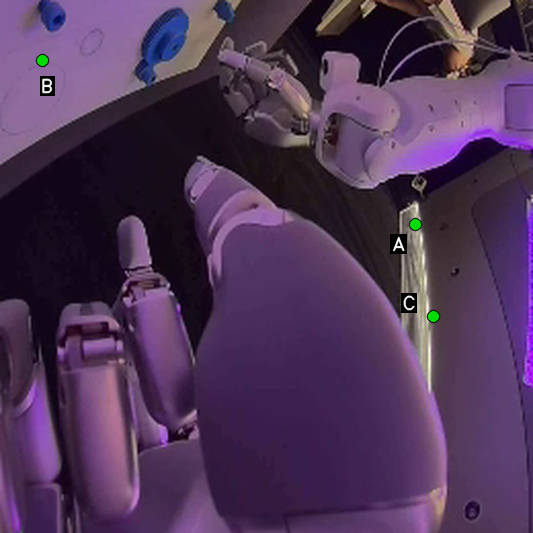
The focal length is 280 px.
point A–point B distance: 116.1 inches
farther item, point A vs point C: point A
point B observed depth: 5.3 inches
